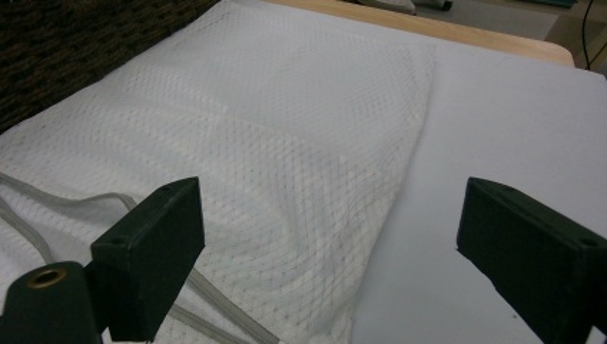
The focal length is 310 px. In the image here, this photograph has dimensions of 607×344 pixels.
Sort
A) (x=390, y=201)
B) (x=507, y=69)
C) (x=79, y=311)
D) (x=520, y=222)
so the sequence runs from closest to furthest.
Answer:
(x=79, y=311), (x=520, y=222), (x=390, y=201), (x=507, y=69)

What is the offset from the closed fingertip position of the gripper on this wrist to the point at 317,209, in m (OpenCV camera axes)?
(0.000, 0.017, 0.082)

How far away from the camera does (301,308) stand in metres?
0.157

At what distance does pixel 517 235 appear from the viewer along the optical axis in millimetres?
75

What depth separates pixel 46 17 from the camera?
0.770ft

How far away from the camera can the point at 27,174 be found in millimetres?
212

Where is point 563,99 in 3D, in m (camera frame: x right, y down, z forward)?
(0.239, -0.066, 0.284)

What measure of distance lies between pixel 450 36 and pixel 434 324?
1.207ft

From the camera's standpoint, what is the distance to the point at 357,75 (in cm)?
30.1

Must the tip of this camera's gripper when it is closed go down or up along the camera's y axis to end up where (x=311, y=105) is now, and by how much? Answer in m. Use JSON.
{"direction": "up", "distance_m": 0.064}

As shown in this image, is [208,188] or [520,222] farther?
[208,188]

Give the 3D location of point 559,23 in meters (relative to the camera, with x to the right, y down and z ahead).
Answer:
(1.128, -0.651, 1.362)

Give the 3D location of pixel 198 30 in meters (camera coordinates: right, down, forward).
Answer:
(-0.118, -0.159, 0.350)

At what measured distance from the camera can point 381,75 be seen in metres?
0.302

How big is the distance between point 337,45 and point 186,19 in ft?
0.578

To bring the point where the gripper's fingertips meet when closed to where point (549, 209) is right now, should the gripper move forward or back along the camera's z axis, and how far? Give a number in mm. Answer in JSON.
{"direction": "back", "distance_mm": 38}

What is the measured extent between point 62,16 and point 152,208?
0.262m

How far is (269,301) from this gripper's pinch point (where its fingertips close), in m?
0.081

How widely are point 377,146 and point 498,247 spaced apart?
0.160 metres

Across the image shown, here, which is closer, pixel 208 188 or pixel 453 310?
pixel 453 310

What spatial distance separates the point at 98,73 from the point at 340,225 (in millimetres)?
262

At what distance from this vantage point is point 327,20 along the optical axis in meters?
0.377

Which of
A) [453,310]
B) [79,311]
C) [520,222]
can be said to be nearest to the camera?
[79,311]

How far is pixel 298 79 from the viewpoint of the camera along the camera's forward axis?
295 mm

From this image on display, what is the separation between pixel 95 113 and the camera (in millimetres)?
247

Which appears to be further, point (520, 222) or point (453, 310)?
point (453, 310)

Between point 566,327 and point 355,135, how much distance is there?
192 mm
